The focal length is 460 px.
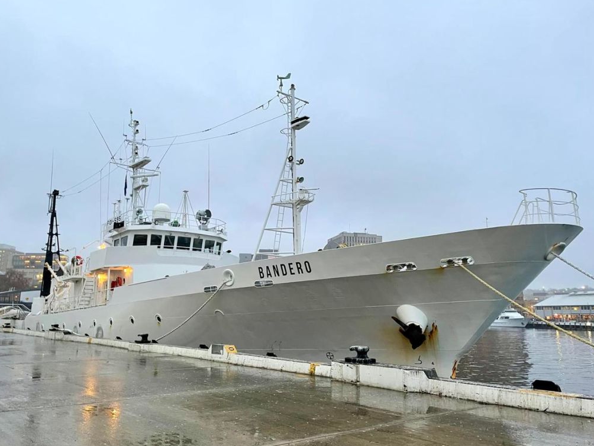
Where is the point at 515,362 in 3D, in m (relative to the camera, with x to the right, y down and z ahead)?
(12.02, 7.66, 25.73)

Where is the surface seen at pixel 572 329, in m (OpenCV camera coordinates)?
(36.78, 14.17, 62.63)

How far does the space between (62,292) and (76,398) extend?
782 inches

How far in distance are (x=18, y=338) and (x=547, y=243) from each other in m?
20.7

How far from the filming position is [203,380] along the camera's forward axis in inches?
315

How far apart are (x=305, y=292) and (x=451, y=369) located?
3594mm

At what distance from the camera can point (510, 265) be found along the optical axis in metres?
9.23

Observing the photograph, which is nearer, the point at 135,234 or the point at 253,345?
the point at 253,345

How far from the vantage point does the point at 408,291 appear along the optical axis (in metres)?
9.84

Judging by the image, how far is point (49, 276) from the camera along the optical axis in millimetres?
32203

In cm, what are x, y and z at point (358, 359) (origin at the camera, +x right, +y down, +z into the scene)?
(104, 230, 779)

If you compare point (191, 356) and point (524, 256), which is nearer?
point (524, 256)

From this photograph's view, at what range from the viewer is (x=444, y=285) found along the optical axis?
9600 millimetres

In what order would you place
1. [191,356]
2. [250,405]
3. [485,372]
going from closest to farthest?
[250,405] → [191,356] → [485,372]

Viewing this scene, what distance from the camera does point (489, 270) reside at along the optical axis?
9.32 m

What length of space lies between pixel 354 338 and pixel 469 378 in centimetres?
975

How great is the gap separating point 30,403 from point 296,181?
8954 millimetres

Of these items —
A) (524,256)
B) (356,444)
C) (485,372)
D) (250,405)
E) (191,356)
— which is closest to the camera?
(356,444)

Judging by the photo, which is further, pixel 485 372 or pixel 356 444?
pixel 485 372

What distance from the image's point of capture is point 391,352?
34.0ft

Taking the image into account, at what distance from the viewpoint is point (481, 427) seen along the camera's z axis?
495 centimetres

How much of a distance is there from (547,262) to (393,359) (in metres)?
3.82

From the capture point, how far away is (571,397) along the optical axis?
5.58m
